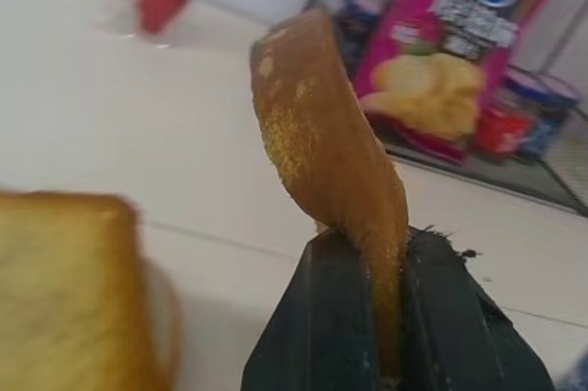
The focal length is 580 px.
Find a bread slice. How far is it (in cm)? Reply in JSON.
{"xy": [327, 132], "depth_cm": 8.3}
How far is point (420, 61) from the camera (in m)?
0.450
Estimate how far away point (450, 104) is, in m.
0.473
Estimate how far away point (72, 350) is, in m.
0.161
